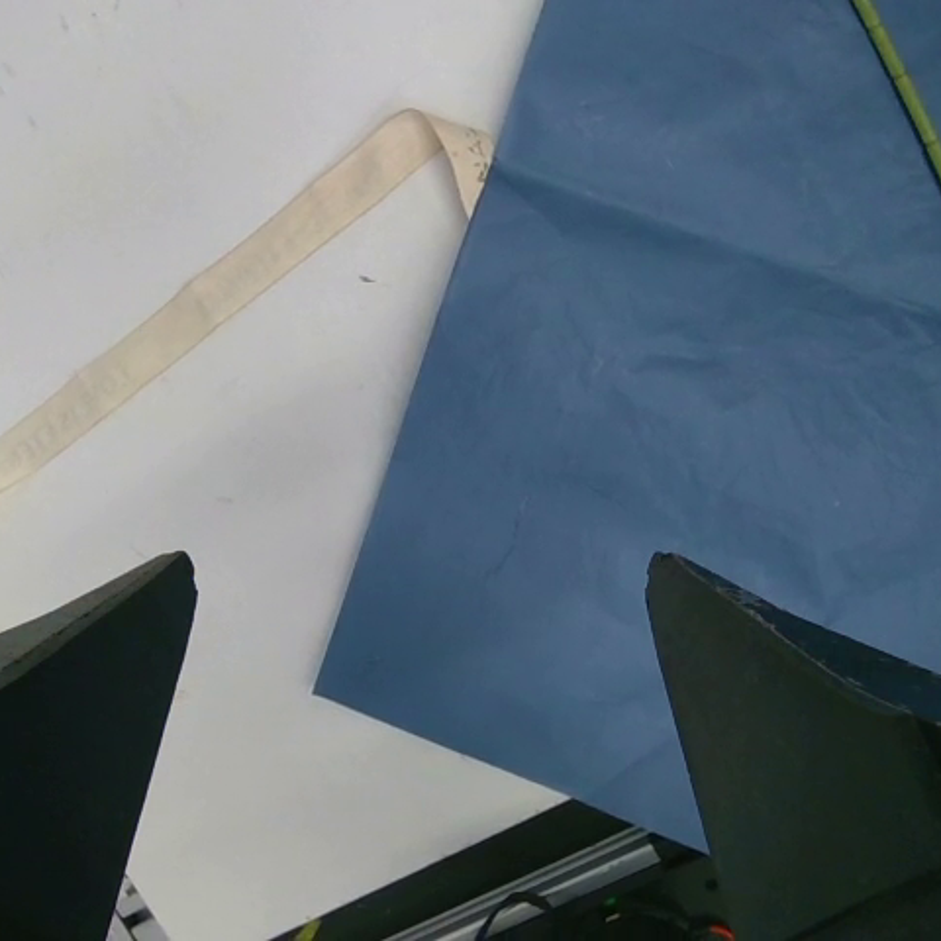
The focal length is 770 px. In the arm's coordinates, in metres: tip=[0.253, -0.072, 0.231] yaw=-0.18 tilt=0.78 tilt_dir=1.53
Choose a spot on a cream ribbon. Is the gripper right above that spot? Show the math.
Cream ribbon: at (410, 138)
Where the gripper would land: (499, 478)
Error right in the image ≈ -0.039 m
Error up in the image ≈ 0.152 m
Image right, in the arm's axes = (cos(yaw), sin(yaw)) = (cos(-0.18), sin(-0.18)) = (0.984, -0.179)
Image up, in the arm's axes = (-sin(yaw), cos(yaw)) = (0.179, 0.984)
Move = error right × image right + error up × image up = -0.039 × (0.984, -0.179) + 0.152 × (0.179, 0.984) = (-0.011, 0.157) m
Goal = tip + move = (0.253, -0.072) + (-0.011, 0.157) = (0.242, 0.085) m
Distance to move = √((-0.011)² + 0.157²) = 0.157 m
Lined up (within 0.02 m)? 0.157 ≥ 0.02, so no
